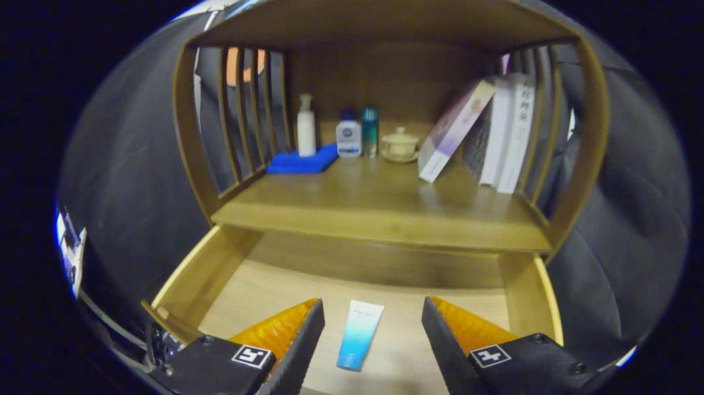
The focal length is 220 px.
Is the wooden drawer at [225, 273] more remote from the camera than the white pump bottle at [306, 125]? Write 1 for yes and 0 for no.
0

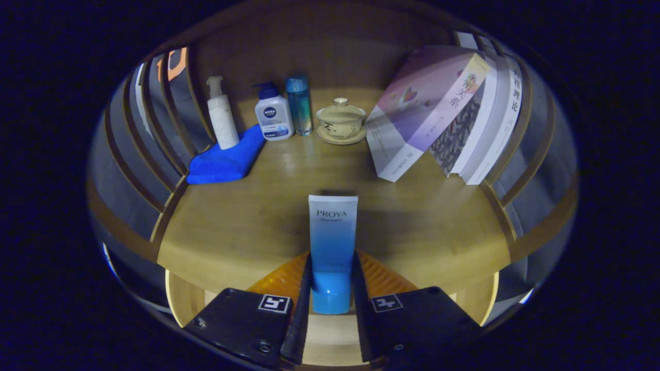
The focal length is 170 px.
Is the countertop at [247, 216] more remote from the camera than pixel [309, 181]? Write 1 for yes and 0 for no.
0

